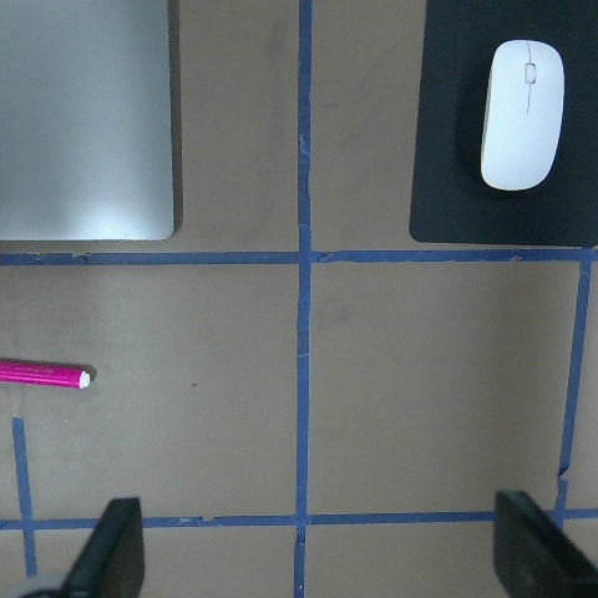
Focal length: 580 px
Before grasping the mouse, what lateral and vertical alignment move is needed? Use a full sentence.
Lining up the fingers on the mouse means moving them 18.0 cm to the right and 16.6 cm up.

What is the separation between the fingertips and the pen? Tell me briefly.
Straight-line range from the fingertips to the pen: 39.9 cm.

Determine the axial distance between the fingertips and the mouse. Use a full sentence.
The forward distance from the fingertips along the tool axis to the mouse is 30.6 cm.

